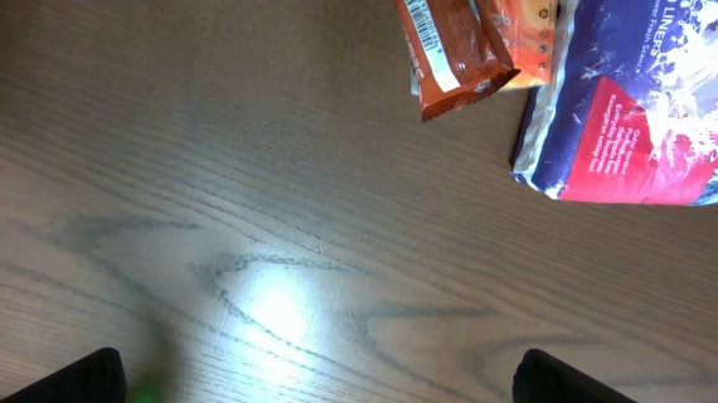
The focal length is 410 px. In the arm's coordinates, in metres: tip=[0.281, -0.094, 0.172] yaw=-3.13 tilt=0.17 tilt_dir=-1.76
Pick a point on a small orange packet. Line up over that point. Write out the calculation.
Small orange packet: at (465, 51)
Going straight down, the gripper lands at: (306, 199)
Error right in the picture ≈ 0.076 m
Error up in the picture ≈ 0.087 m
Picture right, in the arm's axes = (cos(yaw), sin(yaw)) = (cos(-3.13), sin(-3.13)) = (-1.000, -0.012)
Picture up, in the arm's axes = (-sin(yaw), cos(yaw)) = (0.012, -1.000)
Move = error right * picture right + error up * picture up = 0.076 * (-1.000, -0.012) + 0.087 * (0.012, -1.000) = (-0.075, -0.088) m
New position = tip + move = (0.281, -0.094) + (-0.075, -0.088) = (0.206, -0.182) m
Distance to move = sqrt((-0.075)^2 + (-0.088)^2) = 0.116 m
Lined up before moving (within 0.02 m)? 0.116 >= 0.02, so no
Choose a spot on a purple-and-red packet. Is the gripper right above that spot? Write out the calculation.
Purple-and-red packet: at (630, 113)
Going straight down, the gripper lands at: (306, 199)
Error right in the picture ≈ 0.160 m
Error up in the picture ≈ 0.059 m
Picture right, in the arm's axes = (cos(yaw), sin(yaw)) = (cos(-3.13), sin(-3.13)) = (-1.000, -0.012)
Picture up, in the arm's axes = (-sin(yaw), cos(yaw)) = (0.012, -1.000)
Move = error right * picture right + error up * picture up = 0.160 * (-1.000, -0.012) + 0.059 * (0.012, -1.000) = (-0.159, -0.061) m
New position = tip + move = (0.281, -0.094) + (-0.159, -0.061) = (0.122, -0.155) m
Distance to move = sqrt((-0.159)^2 + (-0.061)^2) = 0.170 m
Lined up (within 0.02 m)? 0.170 >= 0.02, so no
